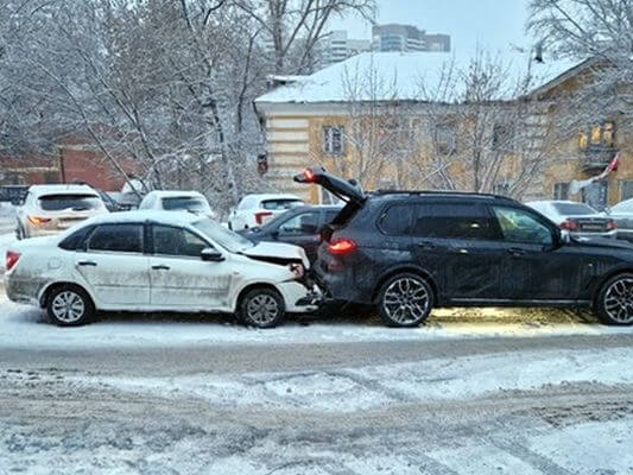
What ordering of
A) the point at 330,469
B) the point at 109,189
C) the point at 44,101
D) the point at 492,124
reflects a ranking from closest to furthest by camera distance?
the point at 330,469 < the point at 492,124 < the point at 44,101 < the point at 109,189

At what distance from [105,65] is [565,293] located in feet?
55.4

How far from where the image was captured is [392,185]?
812 inches

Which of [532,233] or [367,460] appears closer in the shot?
[367,460]

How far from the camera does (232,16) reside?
2510 centimetres

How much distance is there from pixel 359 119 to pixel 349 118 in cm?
134

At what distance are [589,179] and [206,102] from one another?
55.3 feet

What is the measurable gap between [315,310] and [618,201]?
2287 cm

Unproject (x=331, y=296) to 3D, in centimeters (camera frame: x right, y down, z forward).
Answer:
(21, 78, 737)

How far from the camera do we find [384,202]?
7.46m

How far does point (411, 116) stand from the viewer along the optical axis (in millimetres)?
19451

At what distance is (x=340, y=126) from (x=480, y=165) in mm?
7922

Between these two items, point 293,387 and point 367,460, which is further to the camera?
point 293,387

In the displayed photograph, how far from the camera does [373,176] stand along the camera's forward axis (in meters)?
20.3

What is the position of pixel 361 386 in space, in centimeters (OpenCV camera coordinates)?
(42, 139, 518)

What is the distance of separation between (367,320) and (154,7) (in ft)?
58.4

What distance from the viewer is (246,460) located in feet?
12.5

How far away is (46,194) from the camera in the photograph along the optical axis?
44.9 feet

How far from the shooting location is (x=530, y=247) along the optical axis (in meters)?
7.24

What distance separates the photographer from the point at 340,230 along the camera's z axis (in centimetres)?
744

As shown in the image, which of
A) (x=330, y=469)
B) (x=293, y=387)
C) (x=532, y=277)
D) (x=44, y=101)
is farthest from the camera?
(x=44, y=101)

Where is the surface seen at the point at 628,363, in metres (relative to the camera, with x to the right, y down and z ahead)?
(3.26, 1.32, 5.74)

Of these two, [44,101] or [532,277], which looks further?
[44,101]
